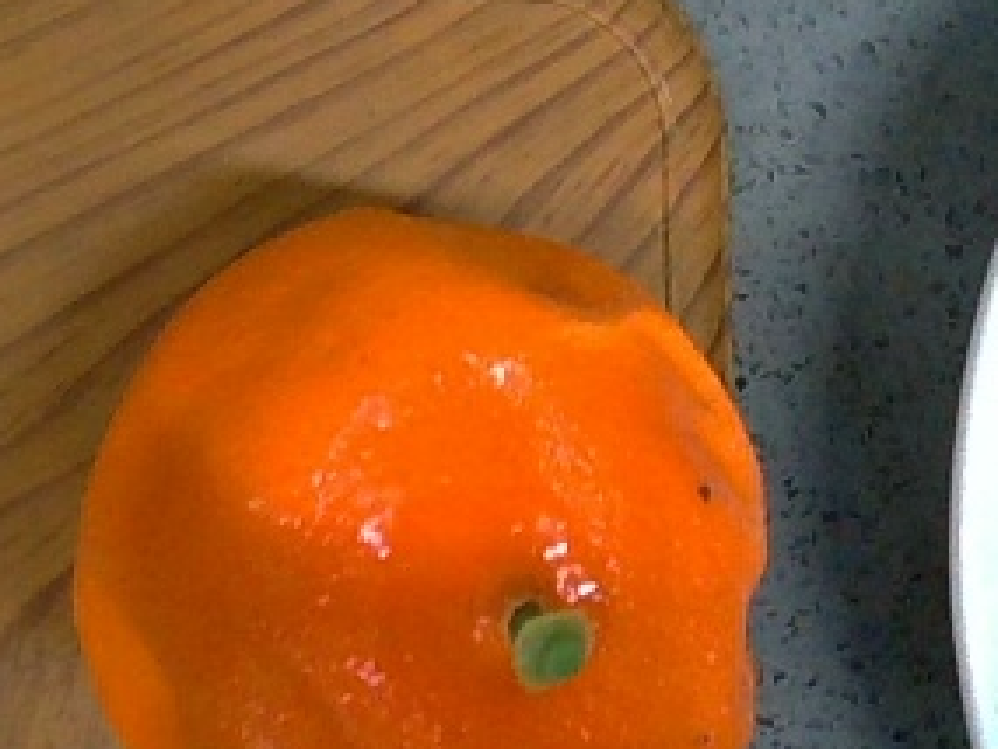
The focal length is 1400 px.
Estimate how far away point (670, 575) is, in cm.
12.7
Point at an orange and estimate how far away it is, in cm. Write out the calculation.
Location: (414, 558)
Edges: (87, 502), (746, 634)
Span in the image = sqrt((746 - 87)^2 + (634 - 502)^2) = 672 px
Real span ≈ 6.4 cm
Distance from the camera = focal length * real span / span in the image = 1400 * 6.4 / 672 = 13.3 cm
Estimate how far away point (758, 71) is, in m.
0.208
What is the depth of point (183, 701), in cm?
12.7
